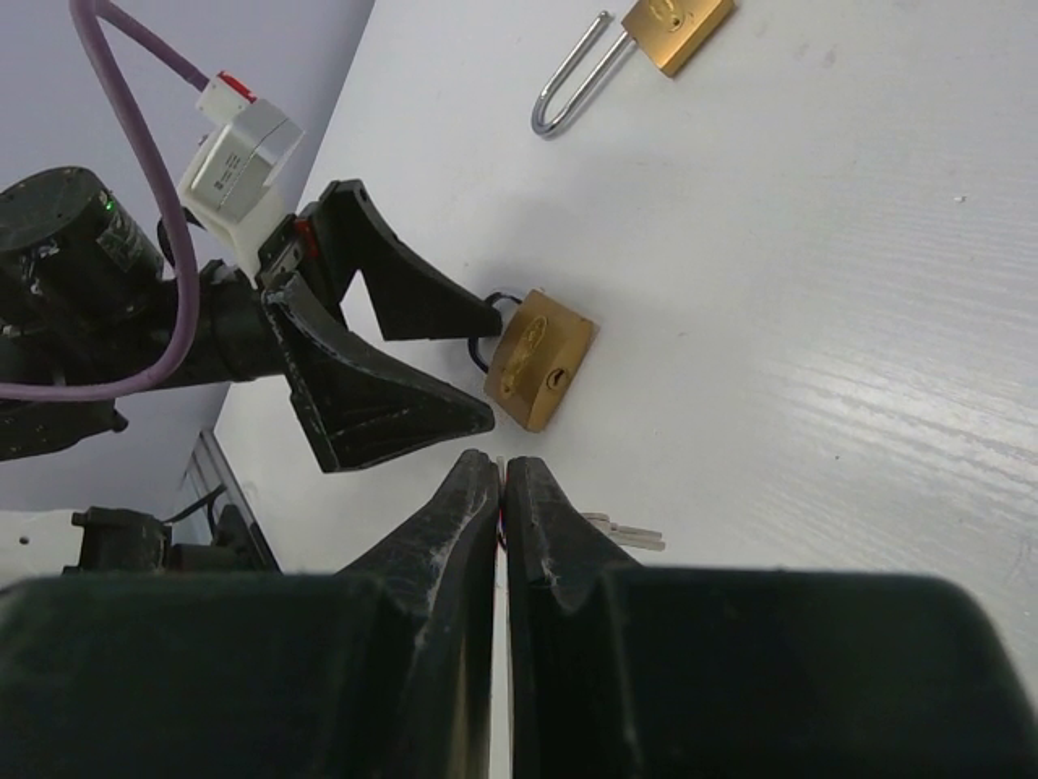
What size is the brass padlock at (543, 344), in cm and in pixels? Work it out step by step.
Real size ≈ 6.4 cm
Opposite edges: (508, 412), (564, 307)
Size in the image = sqrt((564 - 508)^2 + (412 - 307)^2) = 119 px
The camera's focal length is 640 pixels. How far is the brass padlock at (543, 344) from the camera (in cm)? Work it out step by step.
Distance = focal length * real size / size in the image = 640 * 6.4 / 119 = 34.4 cm
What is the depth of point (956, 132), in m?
0.23
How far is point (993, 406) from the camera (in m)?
0.20
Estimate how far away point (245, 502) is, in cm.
65.0
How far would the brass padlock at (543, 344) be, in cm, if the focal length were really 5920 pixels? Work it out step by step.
Distance = focal length * real size / size in the image = 5920 * 6.4 / 119 = 318.4 cm
